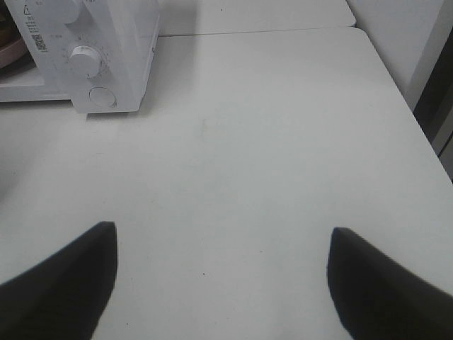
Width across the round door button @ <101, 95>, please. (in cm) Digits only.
3.5
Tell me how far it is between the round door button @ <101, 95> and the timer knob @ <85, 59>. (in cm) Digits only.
6.9
